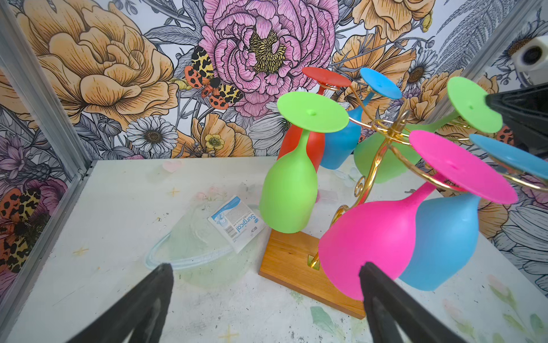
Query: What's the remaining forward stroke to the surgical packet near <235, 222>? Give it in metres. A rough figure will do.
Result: 0.30
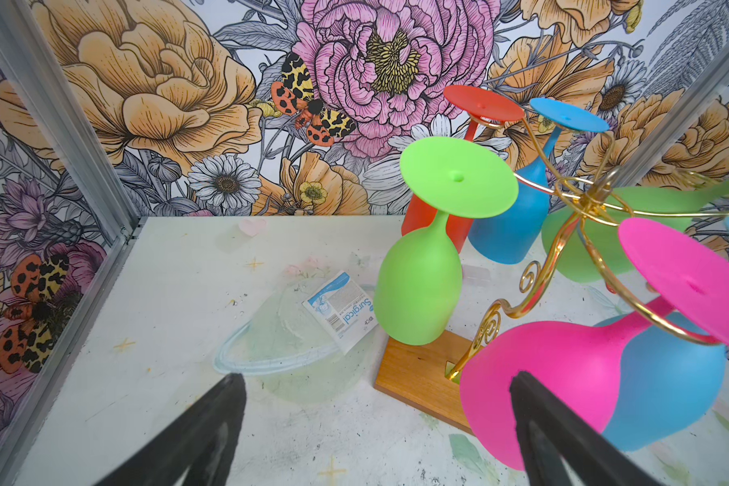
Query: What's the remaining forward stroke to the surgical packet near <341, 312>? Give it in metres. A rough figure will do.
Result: 0.29
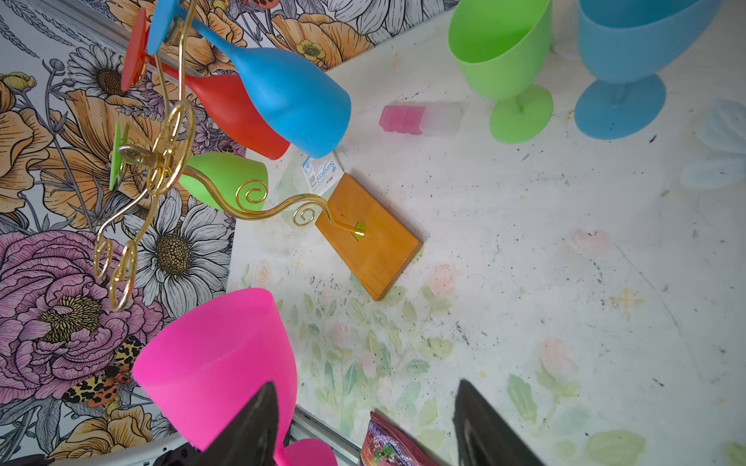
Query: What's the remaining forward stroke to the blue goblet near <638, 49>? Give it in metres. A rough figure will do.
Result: 0.16
